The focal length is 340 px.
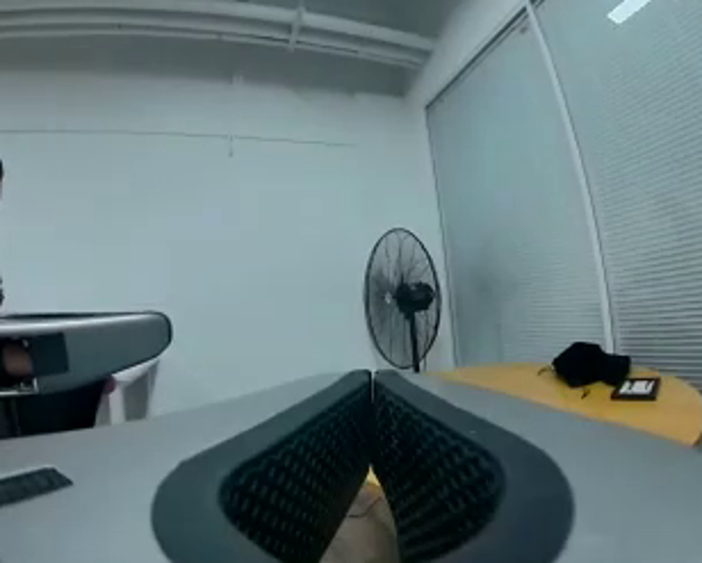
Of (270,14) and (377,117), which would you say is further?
(377,117)

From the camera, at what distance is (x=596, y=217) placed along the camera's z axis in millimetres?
963

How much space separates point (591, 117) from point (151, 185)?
1993mm

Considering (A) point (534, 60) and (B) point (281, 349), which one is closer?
(A) point (534, 60)

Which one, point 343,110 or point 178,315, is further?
point 343,110

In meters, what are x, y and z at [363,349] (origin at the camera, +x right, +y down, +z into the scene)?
(0.065, 0.370, 1.889)

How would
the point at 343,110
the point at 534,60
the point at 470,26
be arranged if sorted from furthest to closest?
the point at 343,110 > the point at 470,26 > the point at 534,60

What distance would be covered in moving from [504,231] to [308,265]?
3.293 ft

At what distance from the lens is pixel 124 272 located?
62.61 inches

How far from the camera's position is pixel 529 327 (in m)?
1.352

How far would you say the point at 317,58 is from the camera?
6.225ft

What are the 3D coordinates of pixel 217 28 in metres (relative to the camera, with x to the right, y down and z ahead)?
(-0.721, -1.235, 1.396)

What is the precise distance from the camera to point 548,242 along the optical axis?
1.190 m

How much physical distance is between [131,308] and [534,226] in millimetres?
1876

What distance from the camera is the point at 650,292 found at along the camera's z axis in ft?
2.673

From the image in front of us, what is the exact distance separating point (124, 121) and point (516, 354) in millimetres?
2307

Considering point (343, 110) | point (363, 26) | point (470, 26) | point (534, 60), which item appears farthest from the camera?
point (343, 110)

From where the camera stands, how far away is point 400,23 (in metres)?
1.836

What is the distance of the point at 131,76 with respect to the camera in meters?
1.588

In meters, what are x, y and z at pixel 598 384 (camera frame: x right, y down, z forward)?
(0.638, 0.303, 0.790)

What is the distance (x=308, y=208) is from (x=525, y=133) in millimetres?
1166

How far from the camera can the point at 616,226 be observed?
0.897 metres

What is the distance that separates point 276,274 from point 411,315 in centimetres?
71.3
